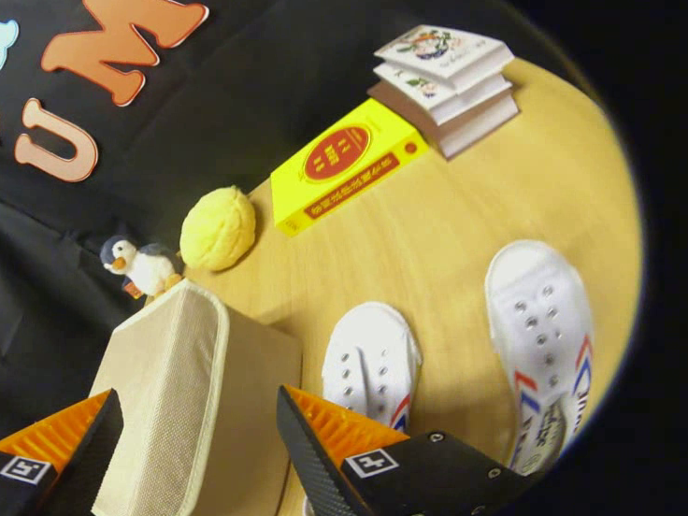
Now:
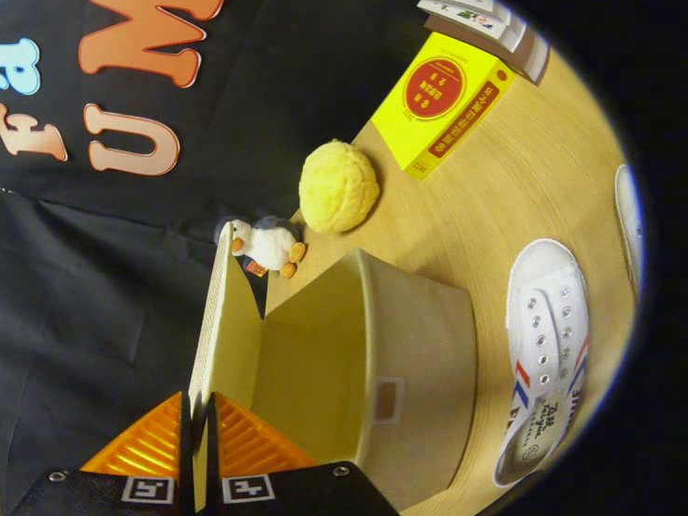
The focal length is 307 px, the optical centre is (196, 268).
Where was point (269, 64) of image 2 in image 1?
[203, 104]
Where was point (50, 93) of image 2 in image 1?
[5, 78]
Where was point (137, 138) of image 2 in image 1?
[63, 142]
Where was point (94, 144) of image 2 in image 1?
[24, 137]
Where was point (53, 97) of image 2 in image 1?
[7, 83]
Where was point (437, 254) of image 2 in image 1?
[282, 304]
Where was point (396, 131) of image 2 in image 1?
[284, 188]
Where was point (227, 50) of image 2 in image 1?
[172, 80]
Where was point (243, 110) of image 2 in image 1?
[164, 140]
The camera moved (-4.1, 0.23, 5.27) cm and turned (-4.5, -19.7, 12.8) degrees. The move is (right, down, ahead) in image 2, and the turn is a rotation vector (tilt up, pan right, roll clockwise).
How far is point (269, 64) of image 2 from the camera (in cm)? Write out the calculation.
In image 1: (203, 104)
Lens distortion: too large to triangulate
Depth by eye: about 51.4 cm
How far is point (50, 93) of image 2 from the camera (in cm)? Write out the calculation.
In image 1: (5, 78)
Lens distortion: too large to triangulate
Depth by eye: about 69.0 cm
